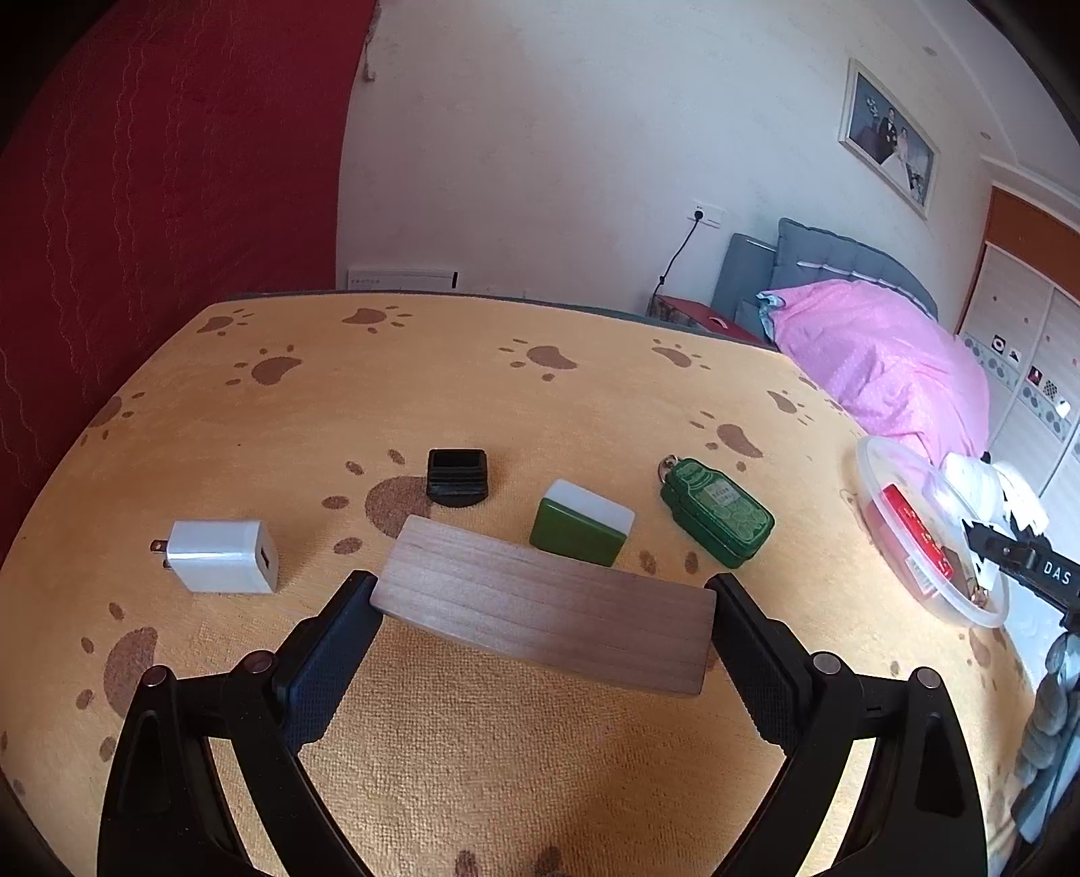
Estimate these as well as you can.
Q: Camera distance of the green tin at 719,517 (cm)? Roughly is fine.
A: 20 centimetres
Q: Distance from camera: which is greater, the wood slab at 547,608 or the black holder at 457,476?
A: The black holder
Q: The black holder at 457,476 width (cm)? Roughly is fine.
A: 3 centimetres
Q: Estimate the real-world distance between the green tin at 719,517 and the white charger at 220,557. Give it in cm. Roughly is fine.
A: 23 centimetres
